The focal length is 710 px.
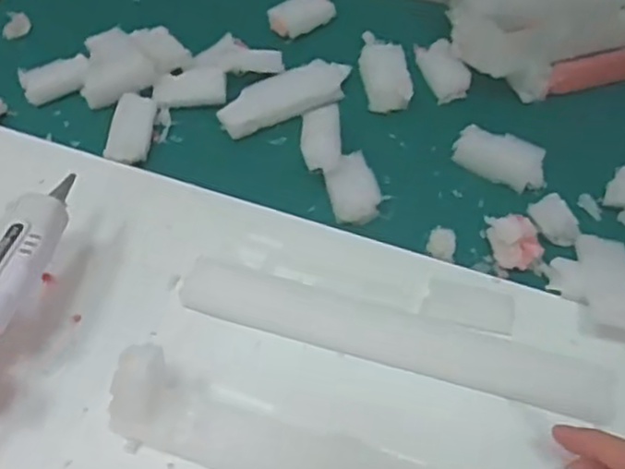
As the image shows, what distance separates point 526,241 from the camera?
0.45 metres

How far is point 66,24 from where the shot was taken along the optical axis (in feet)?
1.99

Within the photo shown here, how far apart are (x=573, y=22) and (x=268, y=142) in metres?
0.24

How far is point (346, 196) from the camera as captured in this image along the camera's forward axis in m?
0.48

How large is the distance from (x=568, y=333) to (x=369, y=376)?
12.0 cm

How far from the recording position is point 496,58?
532 mm

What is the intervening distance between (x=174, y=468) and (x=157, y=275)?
0.12 metres

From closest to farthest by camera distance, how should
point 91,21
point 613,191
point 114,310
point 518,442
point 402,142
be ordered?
point 518,442 → point 114,310 → point 613,191 → point 402,142 → point 91,21

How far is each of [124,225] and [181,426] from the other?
0.16 m

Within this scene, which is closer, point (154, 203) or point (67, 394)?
point (67, 394)

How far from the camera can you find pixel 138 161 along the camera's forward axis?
20.14 inches

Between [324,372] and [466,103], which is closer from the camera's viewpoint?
[324,372]

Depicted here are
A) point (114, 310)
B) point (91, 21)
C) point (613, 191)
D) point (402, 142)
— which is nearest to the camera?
point (114, 310)

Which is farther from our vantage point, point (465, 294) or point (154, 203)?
point (154, 203)

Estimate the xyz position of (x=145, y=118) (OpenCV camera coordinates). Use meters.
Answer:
(-0.124, -0.086, 0.527)

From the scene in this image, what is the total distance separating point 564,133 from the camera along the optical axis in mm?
528

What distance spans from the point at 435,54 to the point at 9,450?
1.358 feet

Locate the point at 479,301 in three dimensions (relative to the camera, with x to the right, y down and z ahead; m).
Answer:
(0.101, 0.040, 0.427)

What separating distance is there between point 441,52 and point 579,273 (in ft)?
0.74

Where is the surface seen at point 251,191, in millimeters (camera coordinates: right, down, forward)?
(-43, -31, 507)

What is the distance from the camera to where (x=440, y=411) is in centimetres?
38.7

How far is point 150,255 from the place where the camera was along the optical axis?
0.45m

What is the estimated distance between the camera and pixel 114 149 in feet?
1.67
